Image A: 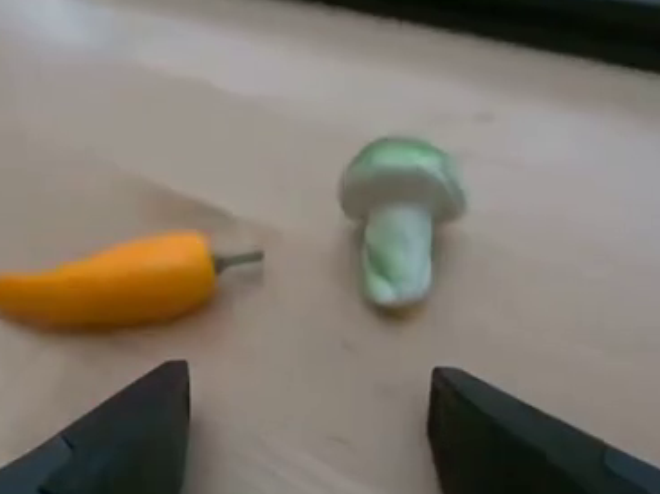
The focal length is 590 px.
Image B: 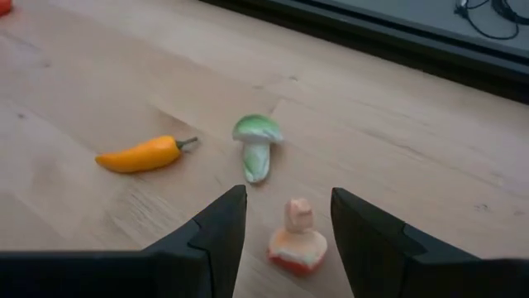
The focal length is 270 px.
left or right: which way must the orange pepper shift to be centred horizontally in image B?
right
